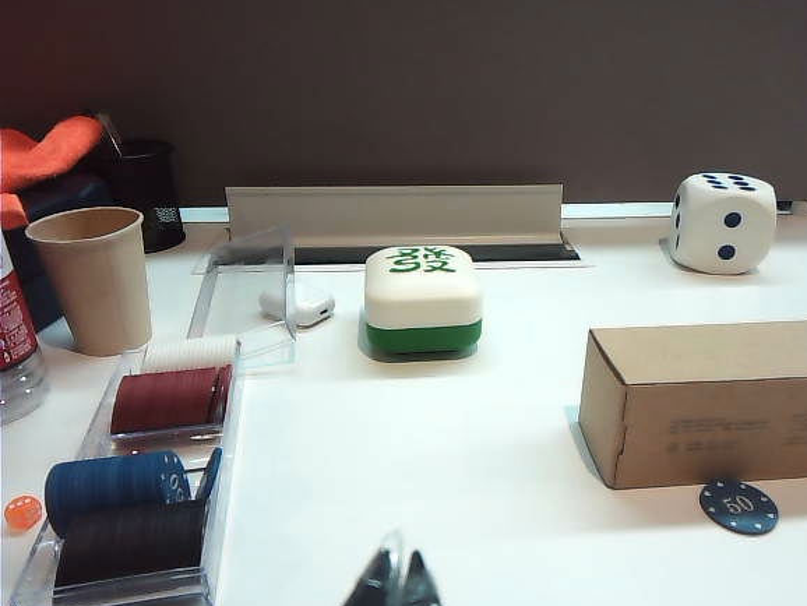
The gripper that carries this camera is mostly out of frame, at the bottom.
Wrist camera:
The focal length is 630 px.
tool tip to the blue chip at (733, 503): 290 mm
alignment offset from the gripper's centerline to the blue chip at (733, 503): Right 152 mm, down 166 mm
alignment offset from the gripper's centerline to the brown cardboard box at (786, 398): Right 178 mm, down 116 mm
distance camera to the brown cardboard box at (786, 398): 332 mm
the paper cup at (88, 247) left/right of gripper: Left
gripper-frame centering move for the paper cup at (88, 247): Left 242 mm, down 84 mm
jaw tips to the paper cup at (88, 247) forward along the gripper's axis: 332 mm
